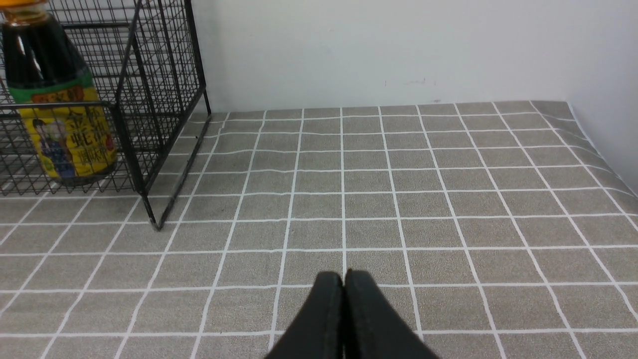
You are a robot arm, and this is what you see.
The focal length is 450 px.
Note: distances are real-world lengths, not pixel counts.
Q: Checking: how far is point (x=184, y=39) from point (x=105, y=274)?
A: 28.9 centimeters
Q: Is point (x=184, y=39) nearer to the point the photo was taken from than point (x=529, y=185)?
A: Nope
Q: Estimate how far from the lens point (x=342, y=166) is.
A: 47.2 centimeters
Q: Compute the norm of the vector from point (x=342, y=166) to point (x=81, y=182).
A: 24.0 centimeters
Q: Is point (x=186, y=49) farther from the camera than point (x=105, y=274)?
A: Yep
